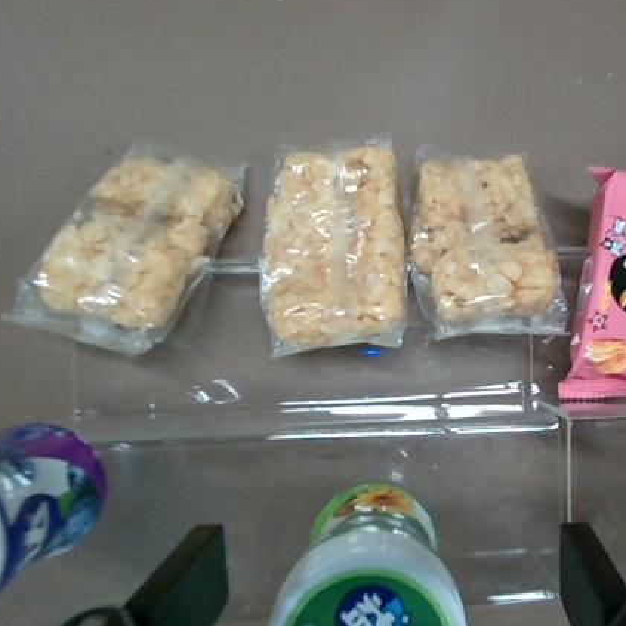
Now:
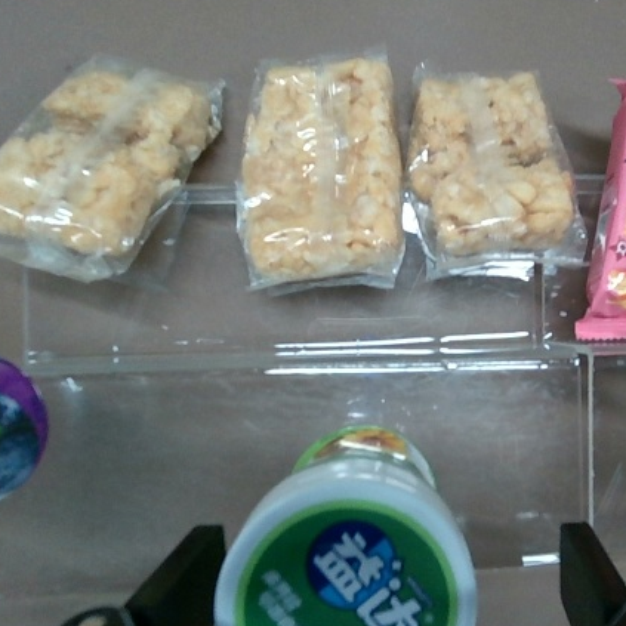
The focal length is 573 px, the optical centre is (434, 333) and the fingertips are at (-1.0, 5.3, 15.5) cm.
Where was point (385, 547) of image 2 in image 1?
[396, 604]
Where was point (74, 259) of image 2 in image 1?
[120, 333]
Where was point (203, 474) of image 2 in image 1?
[237, 524]
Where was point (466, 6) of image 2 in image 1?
[462, 92]
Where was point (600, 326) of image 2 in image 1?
[580, 386]
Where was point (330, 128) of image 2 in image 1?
[342, 210]
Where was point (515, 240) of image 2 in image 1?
[505, 311]
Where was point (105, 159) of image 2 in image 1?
[147, 244]
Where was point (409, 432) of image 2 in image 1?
[412, 484]
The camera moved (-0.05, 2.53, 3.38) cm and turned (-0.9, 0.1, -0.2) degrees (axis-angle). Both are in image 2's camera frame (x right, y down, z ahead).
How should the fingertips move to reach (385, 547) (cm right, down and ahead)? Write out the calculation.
In image 1: (396, 604)
Lens distortion: small
Without the rotation = (396, 604) rotated by (0.9, -0.1, 0.2) degrees = (394, 593)
Shift in y = 593 - 547 = 46 px
Pixels from centre = 593 - 333 = 260 px
Depth = (focal length · move down - pixels from centre · move ahead) / shift = (573 · 2.53 - 260 · 3.38) / 46 = (1449.69 - 878.8) / 46 = 570.89 / 46 = 12.4 cm
Right of the camera = (x - centre x) · depth / focal length = (385 - 434) · 12.4 / 573 = -1.1 cm
Down from the camera = (y - centre y) · depth / focal length = (547 - 333) · 12.4 / 573 = 4.6 cm
From the fingertips = (right, down, depth) - fingertips = (-1.1, 4.6, 12.4) - (-1.0, 5.3, 15.5) = (-0.1, -0.7, -3.1) cm
Is that point where the fingertips would close? maybe
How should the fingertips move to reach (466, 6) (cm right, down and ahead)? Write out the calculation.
In image 1: (462, 92)
Lens distortion: small
Without the rotation = (462, 92) rotated by (0.9, -0.1, 0.2) degrees = (462, 81)
Shift in y = 81 - 6 = 75 px
Pixels from centre = 81 - 333 = -252 px
Depth = (focal length · move down - pixels from centre · move ahead) / shift = (573 · 2.53 - (-252) · 3.38) / 75 = (1449.69 - (-851.76)) / 75 = 2301.45 / 75 = 30.7 cm
Right of the camera ≈ 1.8 cm
Down from the camera ≈ -17.8 cm
From the fingertips = (right, down, depth) - fingertips = (1.8, -17.8, 30.7) - (-1.0, 5.3, 15.5) = (2.8, -23.1, 15.2) cm
Is that point where the fingertips would close? no
